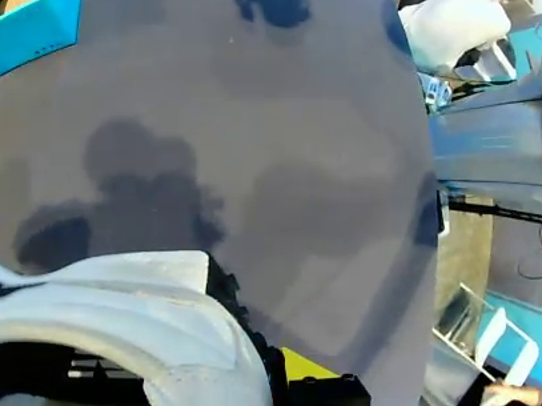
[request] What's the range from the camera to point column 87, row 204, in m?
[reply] 0.334 m
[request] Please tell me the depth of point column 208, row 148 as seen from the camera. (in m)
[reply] 0.387 m
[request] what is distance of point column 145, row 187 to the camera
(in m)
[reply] 0.361 m
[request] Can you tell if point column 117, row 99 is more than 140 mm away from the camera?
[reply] Yes
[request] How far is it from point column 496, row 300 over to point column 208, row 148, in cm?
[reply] 257.7 cm
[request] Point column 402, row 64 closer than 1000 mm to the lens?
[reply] Yes
